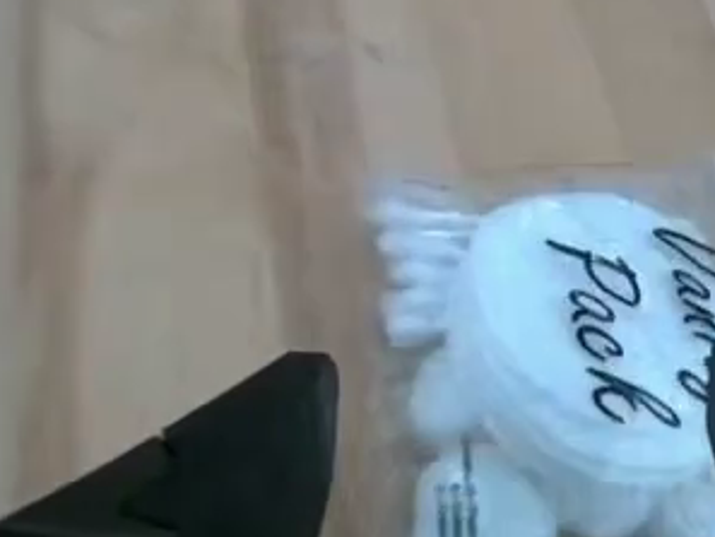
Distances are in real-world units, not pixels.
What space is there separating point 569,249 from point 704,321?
1.20 inches

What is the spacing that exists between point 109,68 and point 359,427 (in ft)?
0.306

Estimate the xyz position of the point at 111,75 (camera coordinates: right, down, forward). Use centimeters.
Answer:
(-5.2, -4.1, 17.2)

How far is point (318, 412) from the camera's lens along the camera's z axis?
0.311 ft

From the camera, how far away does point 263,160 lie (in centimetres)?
17.0

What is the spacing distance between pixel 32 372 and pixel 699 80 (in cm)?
17.9

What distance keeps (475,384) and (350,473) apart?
2.9 cm

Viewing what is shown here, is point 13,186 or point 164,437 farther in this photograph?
point 13,186

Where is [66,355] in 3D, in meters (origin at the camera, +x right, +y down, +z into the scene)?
(-0.051, 0.015, 0.147)

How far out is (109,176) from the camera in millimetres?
162

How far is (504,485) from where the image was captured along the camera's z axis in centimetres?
13.3

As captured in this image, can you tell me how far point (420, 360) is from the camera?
0.520 ft

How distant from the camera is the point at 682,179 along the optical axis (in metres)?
0.190

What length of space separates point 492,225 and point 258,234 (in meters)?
0.048

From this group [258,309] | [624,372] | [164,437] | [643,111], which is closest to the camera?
[164,437]

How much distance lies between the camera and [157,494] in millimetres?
66

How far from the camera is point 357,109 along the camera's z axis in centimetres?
18.0

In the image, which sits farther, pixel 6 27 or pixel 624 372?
pixel 6 27

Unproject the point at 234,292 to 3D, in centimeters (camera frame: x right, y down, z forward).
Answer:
(-2.4, 0.5, 15.7)

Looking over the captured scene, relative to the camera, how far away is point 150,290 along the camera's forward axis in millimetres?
154

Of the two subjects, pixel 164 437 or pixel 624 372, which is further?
pixel 624 372

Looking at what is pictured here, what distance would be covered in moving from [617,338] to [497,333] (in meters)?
0.022

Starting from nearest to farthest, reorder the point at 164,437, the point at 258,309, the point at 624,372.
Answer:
1. the point at 164,437
2. the point at 624,372
3. the point at 258,309
